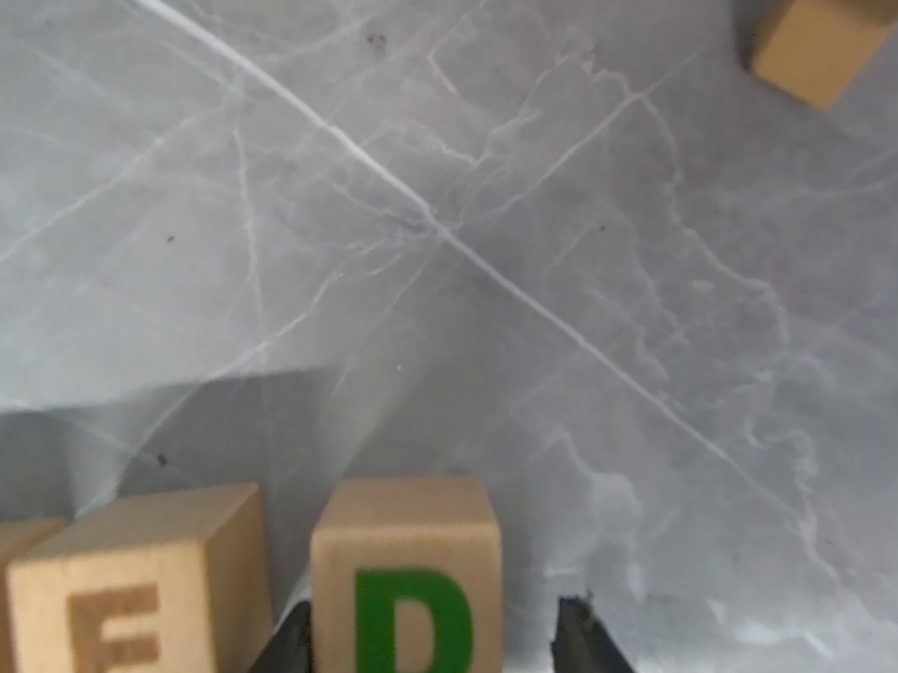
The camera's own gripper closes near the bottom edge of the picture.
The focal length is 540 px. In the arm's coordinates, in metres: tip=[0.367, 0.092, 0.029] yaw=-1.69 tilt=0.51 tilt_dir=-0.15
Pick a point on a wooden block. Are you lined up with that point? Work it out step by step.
Wooden block: pixel (408, 535)
Going straight down, the gripper lands at: (428, 631)
Gap right in the image: about -0.003 m
Gap up in the image: about 0.021 m
Image right, in the arm's axes = (cos(yaw), sin(yaw)) = (cos(-1.69), sin(-1.69)) = (-0.119, -0.993)
Image up, in the arm's axes = (-sin(yaw), cos(yaw)) = (0.993, -0.119)
Move = gap right * image right + gap up * image up = -0.003 * (-0.119, -0.993) + 0.021 * (0.993, -0.119) = (0.021, 0.000) m
Target = tip + move = (0.367, 0.092) + (0.021, 0.000) = (0.388, 0.092) m
Distance to move = sqrt(0.021^2 + 0.000^2) = 0.021 m
Lined up (within 0.02 m)? 0.021 >= 0.02, so no
